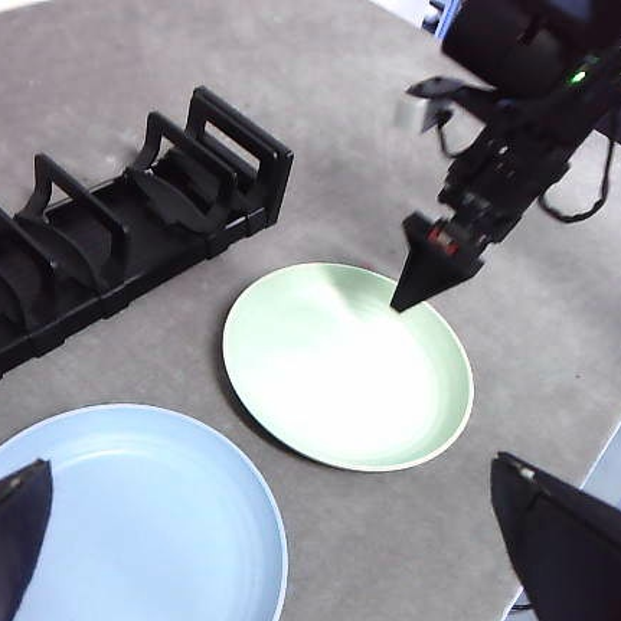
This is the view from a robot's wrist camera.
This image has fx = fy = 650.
the green plate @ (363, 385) from gripper fingertips (cm) = 39.2
